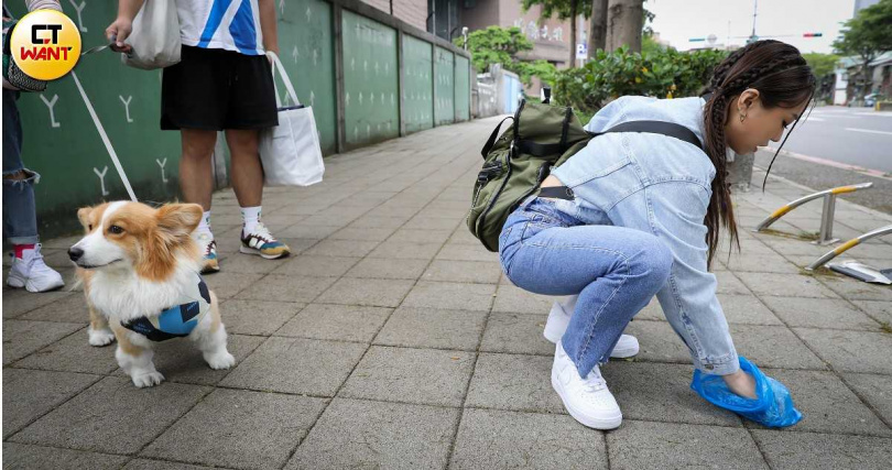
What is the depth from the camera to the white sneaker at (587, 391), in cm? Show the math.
Edge pixels: (558, 341), (604, 430)
Real span across the line of sight ≈ 32.9 cm
Span in the image = √((604 − 558)² + (430 − 341)²) = 100 px
Focal length ≈ 600 px
Depth = focal length × real span / span in the image = 600 × 32.9 / 100 = 197.4 cm
